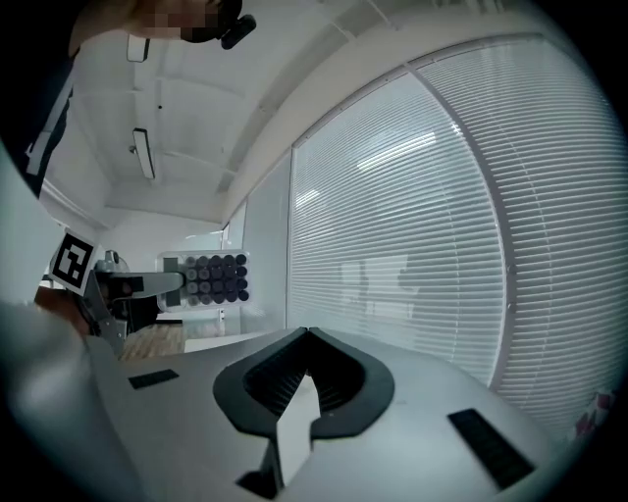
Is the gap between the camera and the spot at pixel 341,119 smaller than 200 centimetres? yes
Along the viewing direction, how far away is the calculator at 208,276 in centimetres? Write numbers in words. twenty-one centimetres
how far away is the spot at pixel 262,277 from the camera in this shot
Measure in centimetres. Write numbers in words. one hundred twenty-six centimetres
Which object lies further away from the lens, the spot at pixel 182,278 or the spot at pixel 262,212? the spot at pixel 262,212
